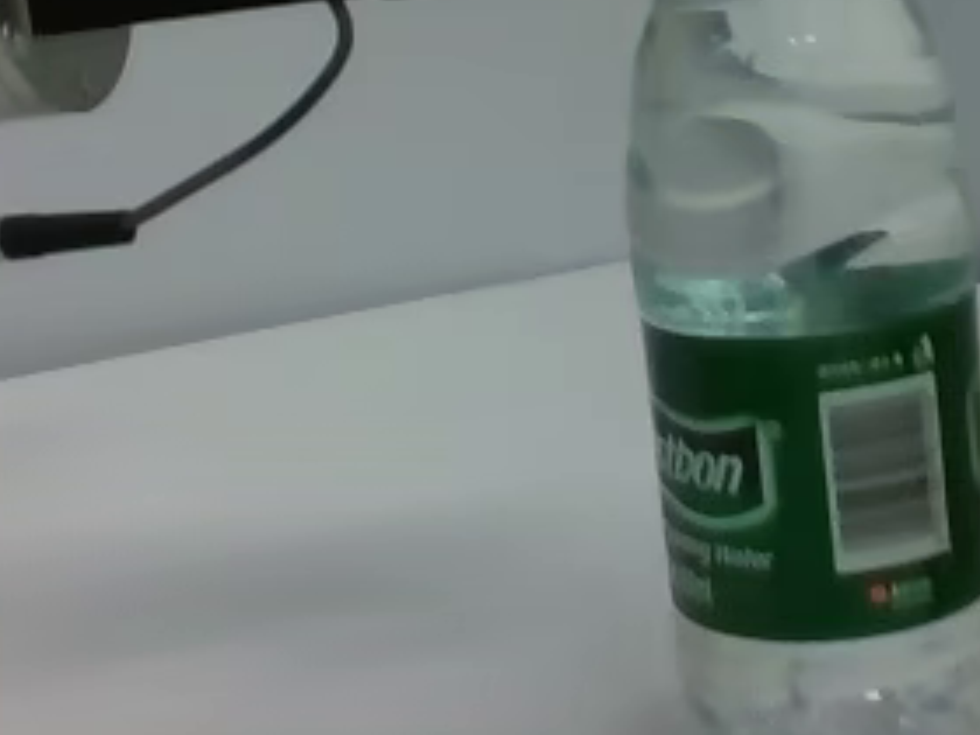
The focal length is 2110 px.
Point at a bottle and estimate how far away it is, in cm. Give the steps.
Location: (796, 190)
Edges: (652, 397), (976, 368)
Apparent span = √((976 - 652)² + (397 - 368)²) = 325 px
True span ≈ 6.1 cm
Distance from the camera = focal length × true span / apparent span = 2110 × 6.1 / 325 = 39.6 cm
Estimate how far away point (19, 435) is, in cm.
69.1
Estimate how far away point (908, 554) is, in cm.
39.0
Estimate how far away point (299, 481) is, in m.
0.630
